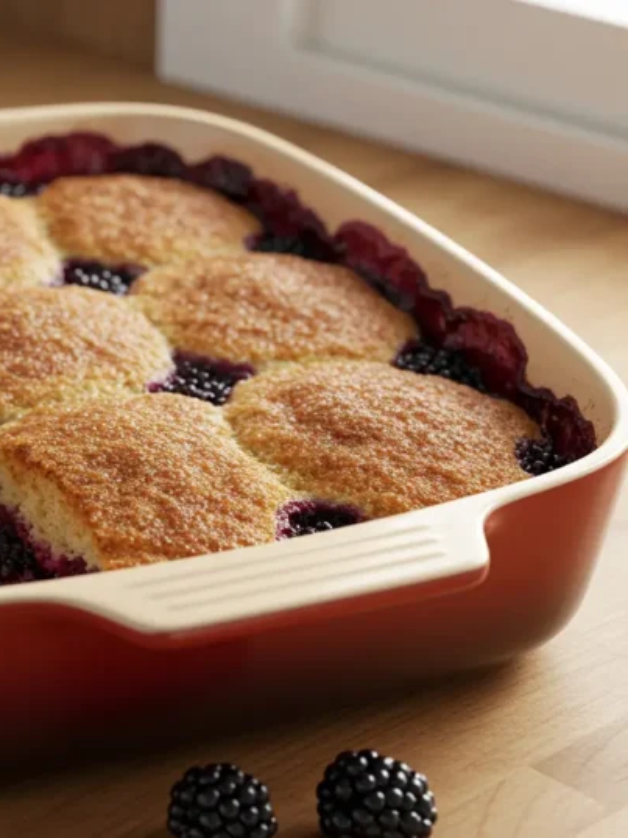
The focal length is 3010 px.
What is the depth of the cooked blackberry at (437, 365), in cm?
80.0
